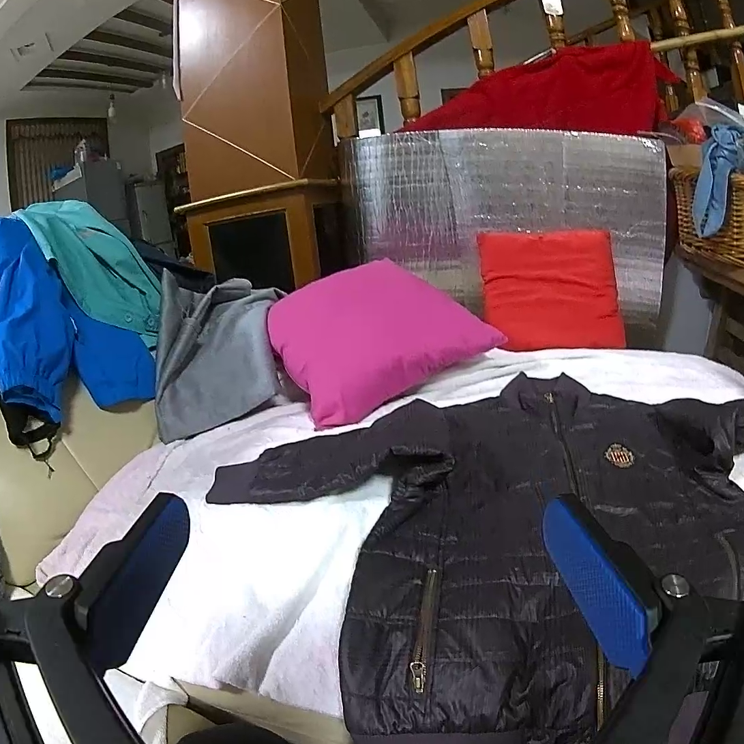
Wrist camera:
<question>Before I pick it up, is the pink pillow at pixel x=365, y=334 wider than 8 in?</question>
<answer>Yes</answer>
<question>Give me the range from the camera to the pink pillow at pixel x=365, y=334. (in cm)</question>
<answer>Its depth is about 76.3 cm.</answer>
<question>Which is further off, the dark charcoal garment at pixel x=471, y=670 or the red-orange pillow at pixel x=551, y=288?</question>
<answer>It's the red-orange pillow.</answer>
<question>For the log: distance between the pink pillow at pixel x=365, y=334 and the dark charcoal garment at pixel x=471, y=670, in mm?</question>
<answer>~586 mm</answer>
